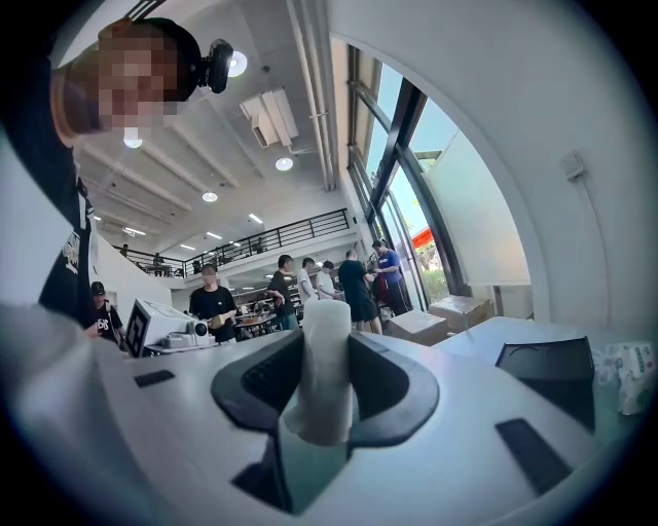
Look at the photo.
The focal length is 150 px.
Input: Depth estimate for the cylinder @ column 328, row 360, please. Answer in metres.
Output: 0.087 m.
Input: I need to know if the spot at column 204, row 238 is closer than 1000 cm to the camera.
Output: Yes.
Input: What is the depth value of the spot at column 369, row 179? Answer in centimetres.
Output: 336.6 cm.
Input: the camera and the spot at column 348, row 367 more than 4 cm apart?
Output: Yes.
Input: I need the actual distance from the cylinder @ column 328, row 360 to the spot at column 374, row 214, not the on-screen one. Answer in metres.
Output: 3.531 m.
